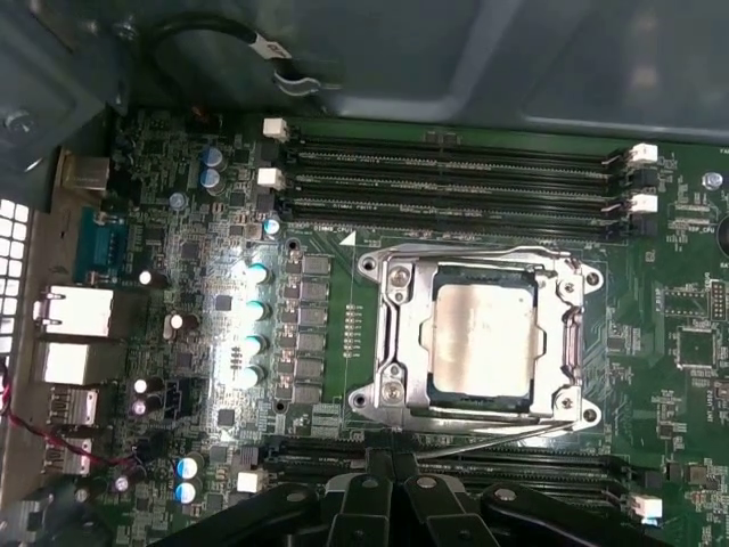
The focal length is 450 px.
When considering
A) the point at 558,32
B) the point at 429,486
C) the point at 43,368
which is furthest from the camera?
the point at 43,368

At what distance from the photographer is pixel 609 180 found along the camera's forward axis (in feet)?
0.624

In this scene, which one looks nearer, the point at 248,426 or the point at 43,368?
the point at 43,368

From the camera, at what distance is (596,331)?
0.190 m

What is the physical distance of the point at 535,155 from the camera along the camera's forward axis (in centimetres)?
19.4

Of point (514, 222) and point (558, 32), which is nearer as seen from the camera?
point (558, 32)

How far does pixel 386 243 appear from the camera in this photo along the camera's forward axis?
193 mm

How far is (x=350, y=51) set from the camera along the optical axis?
6.23 inches

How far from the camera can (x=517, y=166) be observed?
0.196 metres

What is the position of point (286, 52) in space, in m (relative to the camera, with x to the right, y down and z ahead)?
(-0.027, -0.080, 0.158)

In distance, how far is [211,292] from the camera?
190 mm

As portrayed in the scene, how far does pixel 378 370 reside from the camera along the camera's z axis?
7.21 inches

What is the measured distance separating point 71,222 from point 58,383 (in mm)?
62

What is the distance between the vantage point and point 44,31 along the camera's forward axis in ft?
0.385

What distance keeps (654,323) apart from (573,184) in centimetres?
6.9

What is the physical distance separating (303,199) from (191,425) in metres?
0.105

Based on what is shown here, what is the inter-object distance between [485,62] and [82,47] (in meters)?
0.128

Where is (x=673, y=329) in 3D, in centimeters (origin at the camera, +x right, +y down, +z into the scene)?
(13.2, 2.2, 19.1)

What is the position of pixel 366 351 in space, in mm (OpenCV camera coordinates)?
(1, 30, 188)

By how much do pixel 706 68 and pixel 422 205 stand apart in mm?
108

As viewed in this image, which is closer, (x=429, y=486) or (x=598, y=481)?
(x=429, y=486)

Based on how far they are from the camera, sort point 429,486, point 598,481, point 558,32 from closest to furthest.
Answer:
point 429,486 < point 558,32 < point 598,481

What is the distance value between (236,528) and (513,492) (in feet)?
0.209
